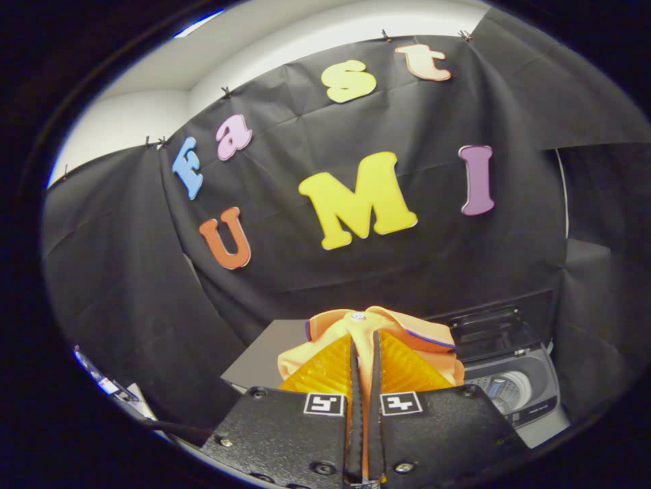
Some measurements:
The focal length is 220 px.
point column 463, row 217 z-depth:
64.9cm
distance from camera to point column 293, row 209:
83.2cm
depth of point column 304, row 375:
8.8cm
